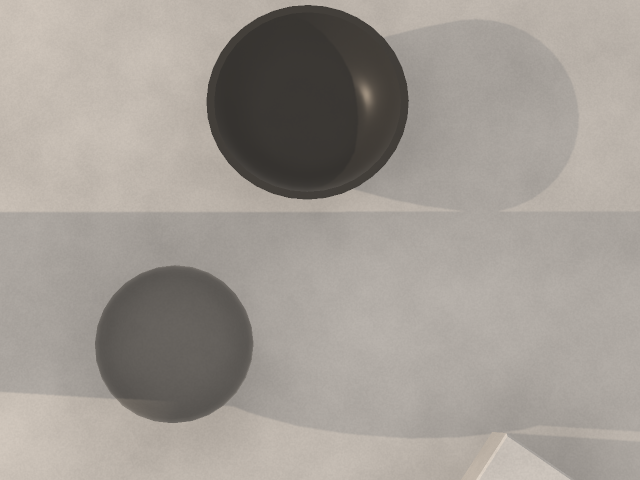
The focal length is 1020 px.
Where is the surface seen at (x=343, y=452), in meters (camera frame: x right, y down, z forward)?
(0.009, 0.081, 0.391)

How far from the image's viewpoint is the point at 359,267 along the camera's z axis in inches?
15.89

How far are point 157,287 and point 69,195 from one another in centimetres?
8.0

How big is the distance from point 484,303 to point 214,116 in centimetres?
12.8

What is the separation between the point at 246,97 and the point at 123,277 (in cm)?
8.6

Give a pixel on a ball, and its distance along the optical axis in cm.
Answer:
(174, 344), 34.2 cm

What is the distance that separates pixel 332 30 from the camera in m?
0.402

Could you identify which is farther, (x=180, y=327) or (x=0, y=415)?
(x=0, y=415)

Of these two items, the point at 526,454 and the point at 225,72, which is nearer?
the point at 526,454

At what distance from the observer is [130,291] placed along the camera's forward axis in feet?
1.164

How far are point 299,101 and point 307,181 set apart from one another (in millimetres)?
36

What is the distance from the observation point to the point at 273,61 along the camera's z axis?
16.13 inches

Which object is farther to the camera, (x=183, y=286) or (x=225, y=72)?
(x=225, y=72)

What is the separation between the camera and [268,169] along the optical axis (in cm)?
39.9

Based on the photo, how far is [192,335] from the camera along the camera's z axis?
0.344m

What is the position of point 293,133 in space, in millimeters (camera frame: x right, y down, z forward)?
(-11, -43, 409)

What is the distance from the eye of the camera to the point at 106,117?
0.414 meters

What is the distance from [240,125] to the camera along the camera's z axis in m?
0.404
